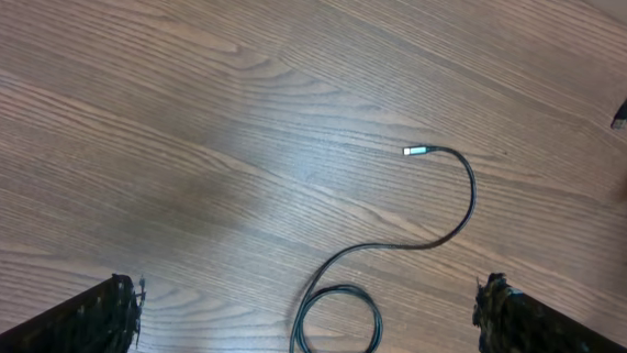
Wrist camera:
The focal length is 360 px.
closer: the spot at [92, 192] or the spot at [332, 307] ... spot at [92, 192]
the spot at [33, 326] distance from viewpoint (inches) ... 2.6
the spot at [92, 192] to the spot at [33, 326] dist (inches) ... 14.6
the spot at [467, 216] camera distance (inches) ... 18.8
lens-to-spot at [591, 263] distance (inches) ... 20.5
